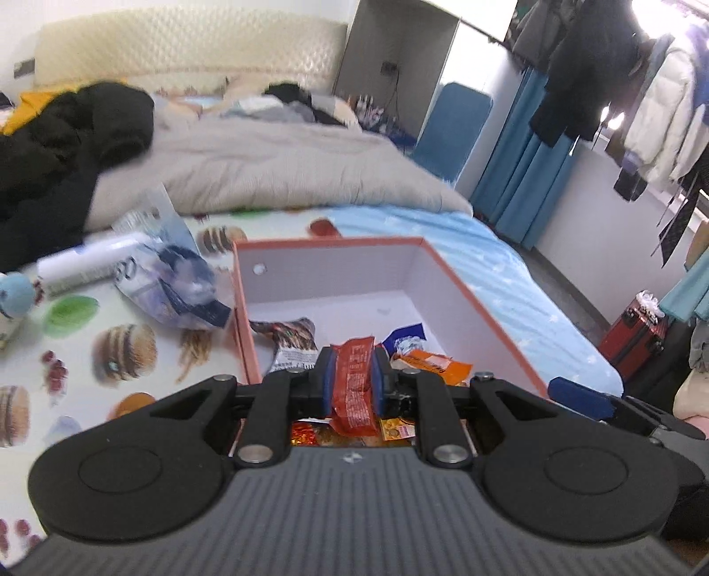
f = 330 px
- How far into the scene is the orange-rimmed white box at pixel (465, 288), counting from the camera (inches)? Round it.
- 18 inches
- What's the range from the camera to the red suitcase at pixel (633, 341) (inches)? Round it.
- 44 inches
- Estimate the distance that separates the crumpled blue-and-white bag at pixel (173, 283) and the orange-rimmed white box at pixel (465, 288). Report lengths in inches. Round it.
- 16 inches
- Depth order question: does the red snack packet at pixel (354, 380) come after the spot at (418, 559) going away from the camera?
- Yes
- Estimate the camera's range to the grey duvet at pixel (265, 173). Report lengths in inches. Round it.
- 28 inches
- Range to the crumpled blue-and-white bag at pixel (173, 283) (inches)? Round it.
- 15 inches
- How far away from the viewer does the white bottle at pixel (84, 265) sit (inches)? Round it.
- 15 inches
